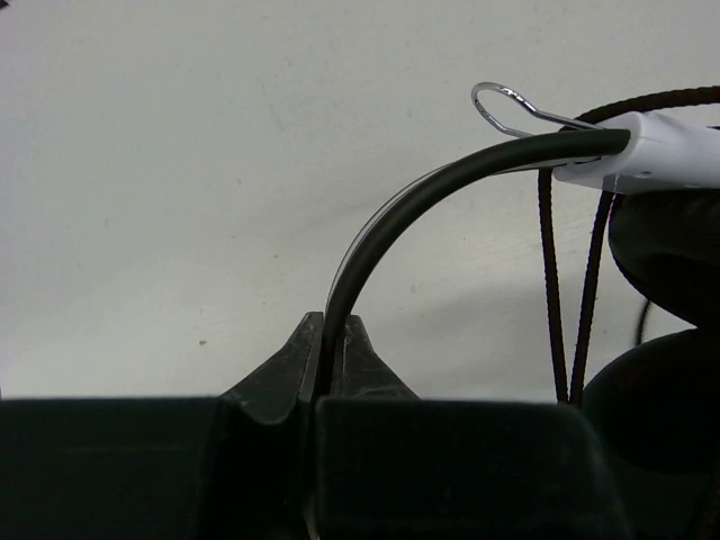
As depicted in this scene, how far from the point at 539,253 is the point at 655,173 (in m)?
0.224

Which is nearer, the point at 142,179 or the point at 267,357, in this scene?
the point at 267,357

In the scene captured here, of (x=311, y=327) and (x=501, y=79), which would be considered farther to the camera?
(x=501, y=79)

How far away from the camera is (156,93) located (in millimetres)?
454

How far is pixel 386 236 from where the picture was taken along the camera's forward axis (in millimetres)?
120

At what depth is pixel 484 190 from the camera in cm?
35.7

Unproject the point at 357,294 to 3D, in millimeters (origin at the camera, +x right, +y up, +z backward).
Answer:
(2, -5, -122)

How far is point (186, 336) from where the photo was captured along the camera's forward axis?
1.362ft

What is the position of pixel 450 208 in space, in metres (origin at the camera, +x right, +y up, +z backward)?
(0.081, 0.054, -0.363)

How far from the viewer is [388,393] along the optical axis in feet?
0.267

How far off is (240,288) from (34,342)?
0.813 ft

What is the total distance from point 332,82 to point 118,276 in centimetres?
28.3

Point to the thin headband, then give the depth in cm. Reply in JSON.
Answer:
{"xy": [387, 221], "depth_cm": 12.1}

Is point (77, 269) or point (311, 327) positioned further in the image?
point (77, 269)

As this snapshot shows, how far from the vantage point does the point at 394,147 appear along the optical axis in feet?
1.250

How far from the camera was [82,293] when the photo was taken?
453mm

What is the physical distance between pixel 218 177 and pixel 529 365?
0.322 metres

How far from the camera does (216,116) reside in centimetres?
43.2
